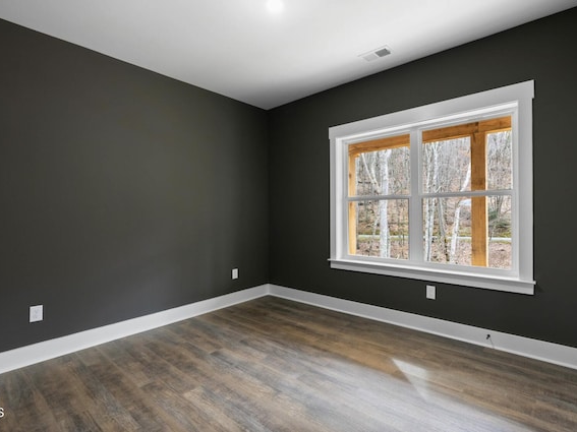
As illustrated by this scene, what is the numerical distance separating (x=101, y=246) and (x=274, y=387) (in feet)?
6.76

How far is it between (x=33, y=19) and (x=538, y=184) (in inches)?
164

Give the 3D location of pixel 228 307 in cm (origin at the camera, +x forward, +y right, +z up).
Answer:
(394, -75, -116)

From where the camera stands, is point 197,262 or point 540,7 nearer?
point 540,7

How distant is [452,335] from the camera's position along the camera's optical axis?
2860 millimetres

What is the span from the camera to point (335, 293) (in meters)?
3.79

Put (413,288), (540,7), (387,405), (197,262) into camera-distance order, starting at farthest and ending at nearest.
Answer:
(197,262)
(413,288)
(540,7)
(387,405)

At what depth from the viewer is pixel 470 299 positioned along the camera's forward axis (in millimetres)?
2766

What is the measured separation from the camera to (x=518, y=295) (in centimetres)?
252

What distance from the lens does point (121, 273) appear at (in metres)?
3.09

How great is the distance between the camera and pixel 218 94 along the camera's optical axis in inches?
156

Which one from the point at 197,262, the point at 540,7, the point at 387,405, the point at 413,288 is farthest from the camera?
the point at 197,262

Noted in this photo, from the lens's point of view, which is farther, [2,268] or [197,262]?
[197,262]

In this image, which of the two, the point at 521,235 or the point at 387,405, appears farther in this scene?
the point at 521,235

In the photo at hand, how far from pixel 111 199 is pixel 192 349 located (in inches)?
63.4

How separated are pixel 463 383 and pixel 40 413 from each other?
2.69 metres

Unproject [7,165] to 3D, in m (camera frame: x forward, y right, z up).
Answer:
(2.47, -2.18, 0.40)

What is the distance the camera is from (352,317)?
3488mm

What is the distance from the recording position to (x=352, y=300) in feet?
11.9

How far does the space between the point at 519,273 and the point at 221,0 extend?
3140 mm

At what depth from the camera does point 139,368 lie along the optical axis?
7.91 feet

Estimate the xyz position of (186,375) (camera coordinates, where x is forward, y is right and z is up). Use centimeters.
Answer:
(230, -74, -117)

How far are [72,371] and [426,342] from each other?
2.91 m
